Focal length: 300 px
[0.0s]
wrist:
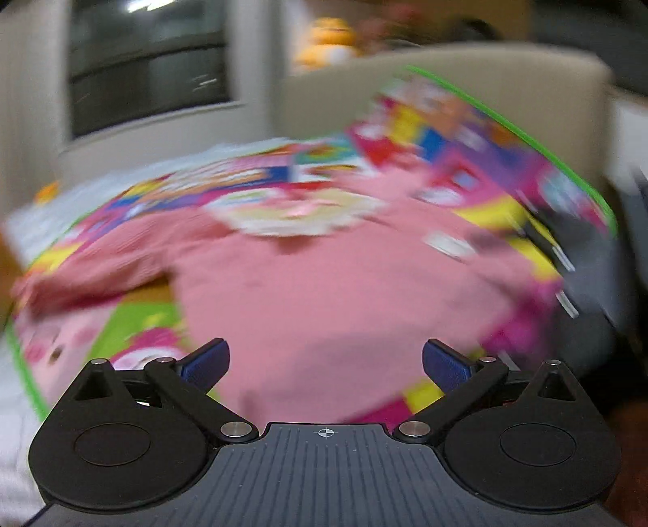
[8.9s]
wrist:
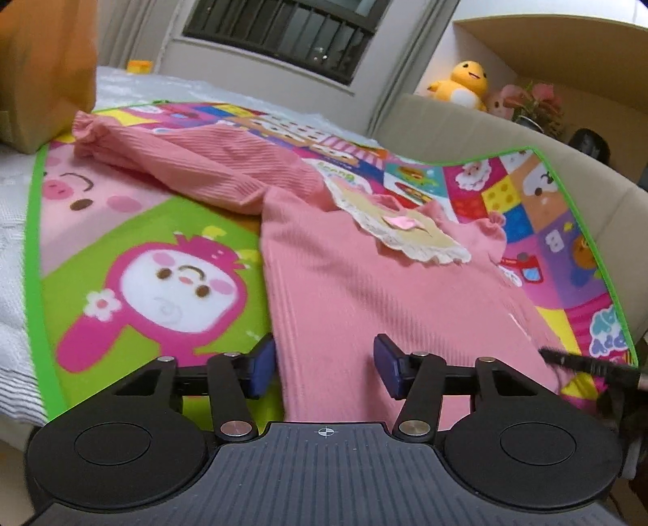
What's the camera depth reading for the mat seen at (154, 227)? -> About 195 mm
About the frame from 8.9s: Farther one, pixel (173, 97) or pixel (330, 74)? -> Pixel (330, 74)
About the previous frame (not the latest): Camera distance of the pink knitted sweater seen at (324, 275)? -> About 275 mm
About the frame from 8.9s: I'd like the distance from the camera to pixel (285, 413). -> About 123 mm
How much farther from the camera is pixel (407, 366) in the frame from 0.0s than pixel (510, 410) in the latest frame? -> 142 mm
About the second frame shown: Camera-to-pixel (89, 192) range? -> About 190 mm
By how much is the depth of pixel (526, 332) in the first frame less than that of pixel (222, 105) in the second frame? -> 491 mm
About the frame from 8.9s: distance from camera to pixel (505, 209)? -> About 631 mm
